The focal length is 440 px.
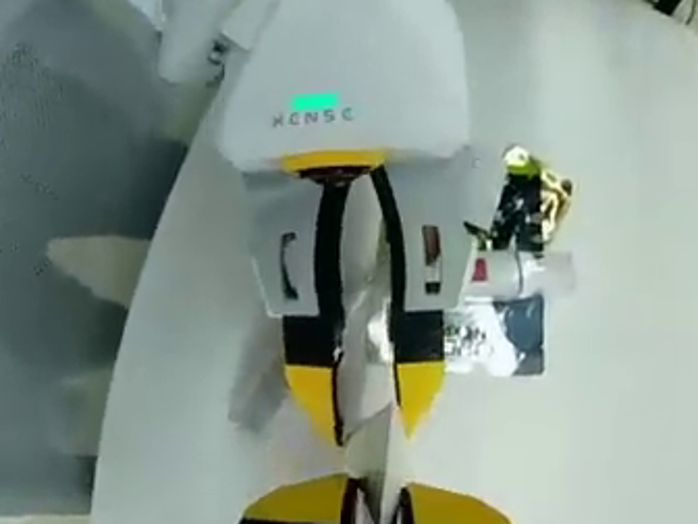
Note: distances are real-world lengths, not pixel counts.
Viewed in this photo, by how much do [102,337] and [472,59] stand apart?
410 mm

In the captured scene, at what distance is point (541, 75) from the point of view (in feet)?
1.16

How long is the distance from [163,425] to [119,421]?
0.119ft

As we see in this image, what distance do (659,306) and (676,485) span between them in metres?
0.15

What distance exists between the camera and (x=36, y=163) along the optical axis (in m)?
0.26

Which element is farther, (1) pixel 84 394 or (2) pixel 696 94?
(2) pixel 696 94

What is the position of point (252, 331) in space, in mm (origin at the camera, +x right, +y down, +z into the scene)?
(-65, 46, 286)

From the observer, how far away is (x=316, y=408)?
0.19 m

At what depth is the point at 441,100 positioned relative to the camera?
97 millimetres

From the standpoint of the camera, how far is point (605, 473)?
0.25 metres

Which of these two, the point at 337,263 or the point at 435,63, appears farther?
the point at 337,263

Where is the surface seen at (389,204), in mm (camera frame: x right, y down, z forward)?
(15, -22, 166)

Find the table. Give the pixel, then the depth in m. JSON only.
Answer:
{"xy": [690, 385], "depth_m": 0.263}

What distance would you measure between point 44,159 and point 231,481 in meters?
0.27

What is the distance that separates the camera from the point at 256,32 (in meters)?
0.09

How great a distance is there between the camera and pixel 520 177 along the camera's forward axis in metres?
0.31

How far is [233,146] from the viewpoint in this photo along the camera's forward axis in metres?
0.10

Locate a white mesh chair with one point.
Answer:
(5, 281)

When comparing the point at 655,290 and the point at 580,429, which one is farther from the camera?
the point at 655,290
